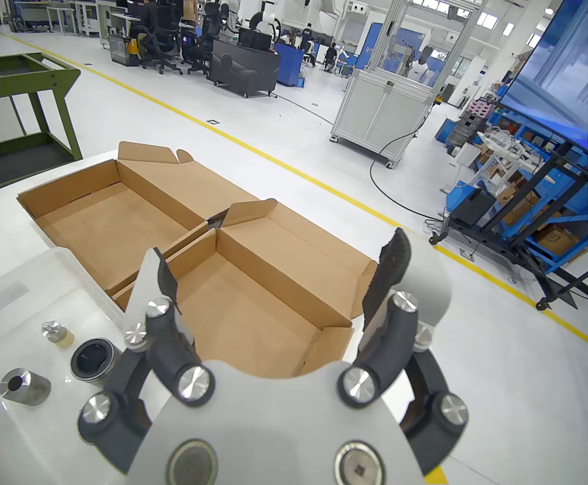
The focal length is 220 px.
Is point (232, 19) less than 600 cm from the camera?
yes
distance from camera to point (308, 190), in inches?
It's roughly 73.6 in from the lens.
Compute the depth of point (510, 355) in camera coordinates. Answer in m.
About 1.181 m.
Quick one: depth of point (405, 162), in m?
Depth: 2.996 m.
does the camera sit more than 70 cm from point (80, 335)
no
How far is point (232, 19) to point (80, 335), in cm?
Best guess: 439.1 cm.
